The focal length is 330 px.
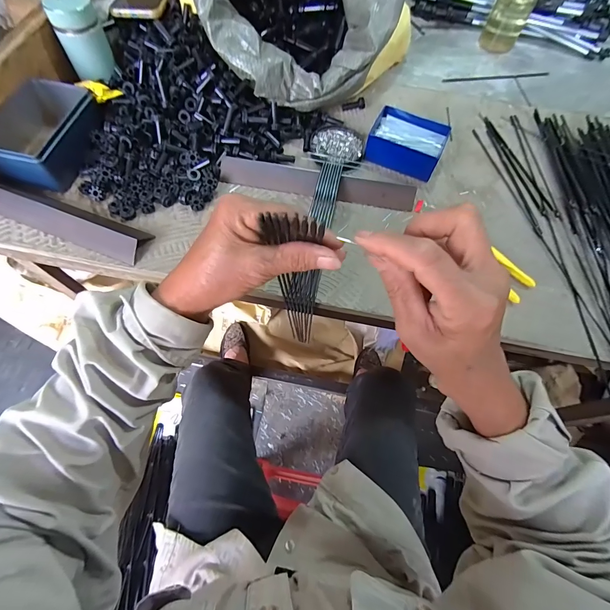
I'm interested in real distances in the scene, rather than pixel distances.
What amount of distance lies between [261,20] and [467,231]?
1.894 feet

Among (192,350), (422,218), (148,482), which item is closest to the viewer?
(422,218)

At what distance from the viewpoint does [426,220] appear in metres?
0.186

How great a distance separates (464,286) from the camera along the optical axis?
165mm

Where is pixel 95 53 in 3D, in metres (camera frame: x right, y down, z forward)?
(-0.335, -0.403, 0.531)

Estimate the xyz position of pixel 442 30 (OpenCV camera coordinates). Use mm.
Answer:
(296, -591, 714)

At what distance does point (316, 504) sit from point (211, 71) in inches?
26.51

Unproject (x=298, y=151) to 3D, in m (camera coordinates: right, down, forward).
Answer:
(-0.010, -0.244, 0.527)

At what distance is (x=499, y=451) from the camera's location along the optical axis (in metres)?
0.234

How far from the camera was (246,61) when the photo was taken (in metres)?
0.473

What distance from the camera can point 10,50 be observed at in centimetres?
46.0

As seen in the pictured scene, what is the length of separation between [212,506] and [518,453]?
1.345 feet

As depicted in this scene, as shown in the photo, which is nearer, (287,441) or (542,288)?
(542,288)

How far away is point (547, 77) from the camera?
2.180ft

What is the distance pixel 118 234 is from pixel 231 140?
22.0 cm

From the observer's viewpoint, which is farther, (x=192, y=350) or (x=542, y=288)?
(x=542, y=288)

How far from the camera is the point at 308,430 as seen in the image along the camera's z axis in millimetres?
1112

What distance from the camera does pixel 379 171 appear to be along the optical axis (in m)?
0.522

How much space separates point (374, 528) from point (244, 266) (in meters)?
0.437

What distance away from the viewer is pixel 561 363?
1.021 metres

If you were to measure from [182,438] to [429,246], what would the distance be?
1.687ft

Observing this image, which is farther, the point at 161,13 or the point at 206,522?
the point at 161,13

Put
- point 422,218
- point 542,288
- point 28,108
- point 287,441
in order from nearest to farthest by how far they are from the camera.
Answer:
point 422,218
point 542,288
point 28,108
point 287,441
